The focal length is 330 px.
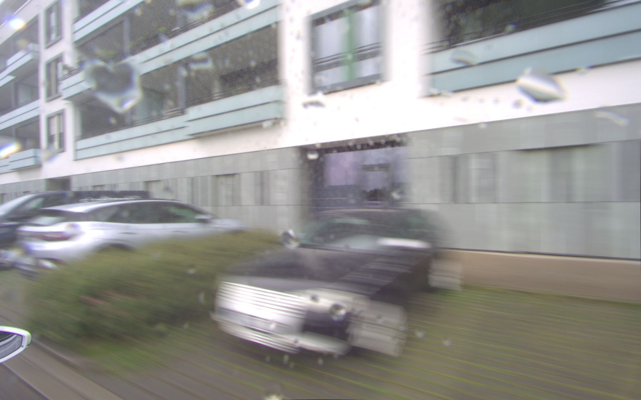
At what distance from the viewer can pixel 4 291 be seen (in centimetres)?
611

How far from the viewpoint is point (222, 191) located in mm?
13842

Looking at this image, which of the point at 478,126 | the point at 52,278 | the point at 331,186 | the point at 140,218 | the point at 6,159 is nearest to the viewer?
the point at 52,278

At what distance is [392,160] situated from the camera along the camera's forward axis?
10.8m

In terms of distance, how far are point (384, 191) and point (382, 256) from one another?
7.24 metres

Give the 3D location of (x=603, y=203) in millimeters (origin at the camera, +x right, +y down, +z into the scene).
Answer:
(6197, -50, 7178)

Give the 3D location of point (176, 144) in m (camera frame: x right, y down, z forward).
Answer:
(-6.67, -2.72, 15.17)

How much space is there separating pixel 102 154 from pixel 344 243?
1945cm

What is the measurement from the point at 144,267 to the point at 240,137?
386 inches

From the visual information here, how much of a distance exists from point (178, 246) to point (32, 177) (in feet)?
90.5

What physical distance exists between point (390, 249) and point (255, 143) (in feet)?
32.2

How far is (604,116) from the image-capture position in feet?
23.5

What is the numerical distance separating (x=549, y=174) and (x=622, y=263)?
7.52ft

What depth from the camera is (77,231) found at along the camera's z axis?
17.6 ft

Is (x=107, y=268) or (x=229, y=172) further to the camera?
(x=229, y=172)

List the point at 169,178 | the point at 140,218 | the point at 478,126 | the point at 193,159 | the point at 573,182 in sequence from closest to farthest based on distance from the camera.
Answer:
the point at 140,218 → the point at 573,182 → the point at 478,126 → the point at 193,159 → the point at 169,178

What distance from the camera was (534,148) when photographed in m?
7.83

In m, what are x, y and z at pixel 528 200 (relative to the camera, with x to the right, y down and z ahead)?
(5.10, -0.13, 8.03)

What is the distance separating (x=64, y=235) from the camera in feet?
16.9

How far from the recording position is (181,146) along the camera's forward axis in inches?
590

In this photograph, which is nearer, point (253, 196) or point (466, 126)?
point (466, 126)

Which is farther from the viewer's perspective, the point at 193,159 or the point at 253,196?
the point at 193,159

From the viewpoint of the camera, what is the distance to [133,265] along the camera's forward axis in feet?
13.0
